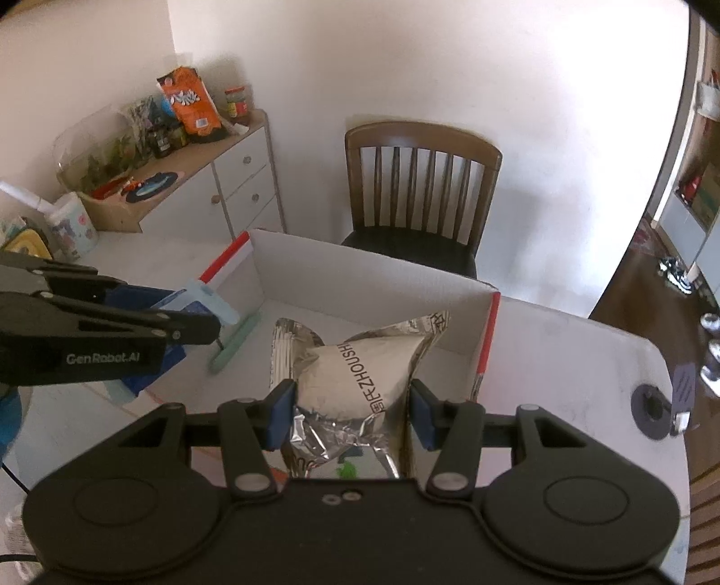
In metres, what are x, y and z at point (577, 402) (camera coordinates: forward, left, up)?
(0.315, -0.260, -0.114)

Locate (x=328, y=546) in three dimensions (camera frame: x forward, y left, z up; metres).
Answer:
(0.041, 0.004, -0.036)

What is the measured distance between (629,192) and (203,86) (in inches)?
50.45

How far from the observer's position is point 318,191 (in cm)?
114.8

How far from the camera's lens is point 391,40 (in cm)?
68.1

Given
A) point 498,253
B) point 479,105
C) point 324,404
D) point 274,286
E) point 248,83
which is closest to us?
point 324,404

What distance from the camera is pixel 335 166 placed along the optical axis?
3.457ft

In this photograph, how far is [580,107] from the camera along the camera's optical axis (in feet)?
2.040

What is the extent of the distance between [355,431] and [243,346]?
30.9 cm

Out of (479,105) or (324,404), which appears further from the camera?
(479,105)

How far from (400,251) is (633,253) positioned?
2080mm

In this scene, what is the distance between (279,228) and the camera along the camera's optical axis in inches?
49.56

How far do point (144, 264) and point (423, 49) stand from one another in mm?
841

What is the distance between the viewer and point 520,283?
1.145m

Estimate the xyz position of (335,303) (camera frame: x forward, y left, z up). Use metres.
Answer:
(0.380, 0.023, 0.002)

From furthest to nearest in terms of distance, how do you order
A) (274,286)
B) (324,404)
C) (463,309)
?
(274,286), (463,309), (324,404)

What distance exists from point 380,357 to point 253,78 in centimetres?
111.1

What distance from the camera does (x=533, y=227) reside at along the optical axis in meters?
0.962

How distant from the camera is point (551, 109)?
2.190ft

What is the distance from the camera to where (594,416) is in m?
0.300

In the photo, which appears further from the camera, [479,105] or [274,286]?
[479,105]

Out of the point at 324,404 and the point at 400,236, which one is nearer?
the point at 324,404

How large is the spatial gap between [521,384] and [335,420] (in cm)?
30.4
